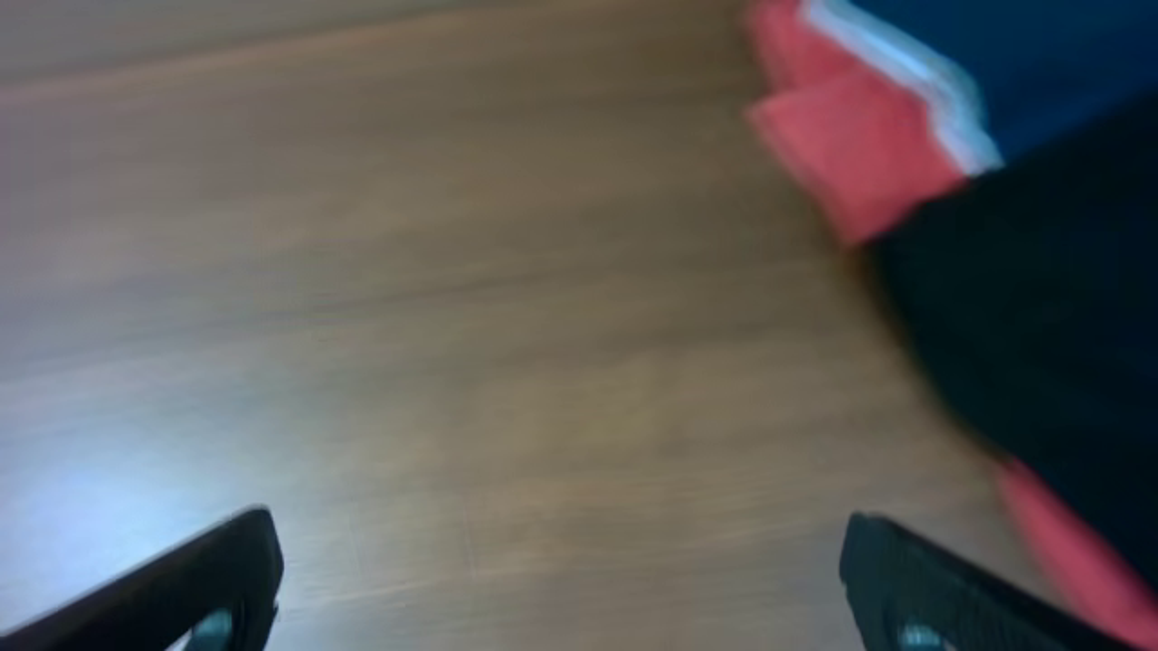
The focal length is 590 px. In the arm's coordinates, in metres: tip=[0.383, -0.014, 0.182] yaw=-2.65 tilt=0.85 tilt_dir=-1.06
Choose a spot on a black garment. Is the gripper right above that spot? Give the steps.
Black garment: pixel (1015, 264)
Where the gripper would land: (583, 569)
Error right in the picture ≈ 0.225 m
Error up in the picture ≈ 0.147 m
Picture right, in the arm's axes = (cos(yaw), sin(yaw)) = (cos(-2.65), sin(-2.65)) = (-0.882, -0.472)
Picture up, in the arm's axes = (-sin(yaw), cos(yaw)) = (0.472, -0.882)
Move = error right × picture right + error up × picture up = 0.225 × (-0.882, -0.472) + 0.147 × (0.472, -0.882) = (-0.129, -0.236) m
Goal = tip + move = (0.383, -0.014) + (-0.129, -0.236) = (0.254, -0.250) m
Distance to move = √((-0.129)² + (-0.236)²) = 0.269 m
Lined up (within 0.02 m)? 0.269 ≥ 0.02, so no
